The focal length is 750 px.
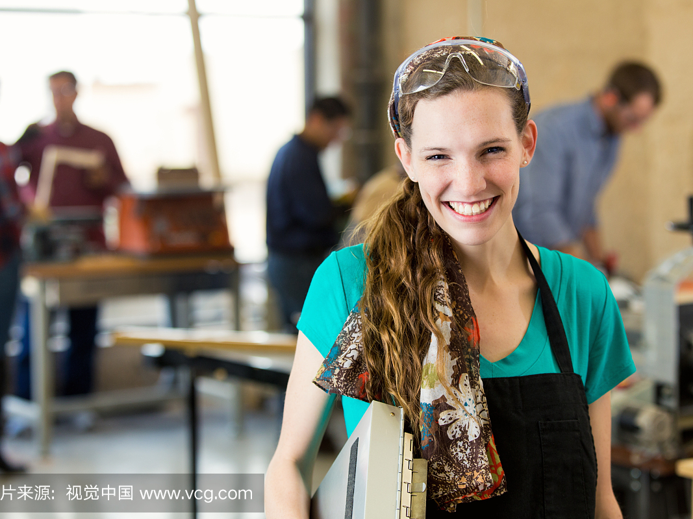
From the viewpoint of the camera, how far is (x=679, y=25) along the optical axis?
15.7 feet

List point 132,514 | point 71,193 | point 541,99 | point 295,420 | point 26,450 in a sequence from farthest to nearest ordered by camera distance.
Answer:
1. point 541,99
2. point 71,193
3. point 26,450
4. point 132,514
5. point 295,420

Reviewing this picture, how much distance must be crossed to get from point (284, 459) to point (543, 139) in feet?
9.20

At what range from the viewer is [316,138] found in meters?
4.22

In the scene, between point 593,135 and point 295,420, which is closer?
point 295,420

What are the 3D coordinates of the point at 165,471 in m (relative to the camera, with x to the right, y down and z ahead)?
(-0.86, 1.02, 3.60)

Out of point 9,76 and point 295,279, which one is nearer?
point 295,279

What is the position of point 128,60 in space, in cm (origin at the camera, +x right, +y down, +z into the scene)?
(-162, -148, 557)

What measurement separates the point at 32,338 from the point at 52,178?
96 cm

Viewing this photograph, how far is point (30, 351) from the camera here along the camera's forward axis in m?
4.46

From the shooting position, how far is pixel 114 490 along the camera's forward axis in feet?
11.3

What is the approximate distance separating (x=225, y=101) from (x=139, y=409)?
8.71 ft

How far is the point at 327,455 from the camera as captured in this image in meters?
3.85

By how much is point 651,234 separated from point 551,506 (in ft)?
14.7

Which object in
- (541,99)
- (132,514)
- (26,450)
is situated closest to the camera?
(132,514)

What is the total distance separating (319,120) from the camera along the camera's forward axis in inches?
165

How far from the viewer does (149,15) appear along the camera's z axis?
559cm

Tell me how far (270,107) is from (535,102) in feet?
7.08

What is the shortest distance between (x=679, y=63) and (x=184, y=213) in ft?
10.7

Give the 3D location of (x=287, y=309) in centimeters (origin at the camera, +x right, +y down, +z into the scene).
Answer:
(-34, 28, 426)

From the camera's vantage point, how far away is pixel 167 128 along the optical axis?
578 centimetres

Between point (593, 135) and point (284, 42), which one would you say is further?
point (284, 42)

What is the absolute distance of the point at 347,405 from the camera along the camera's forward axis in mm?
1098
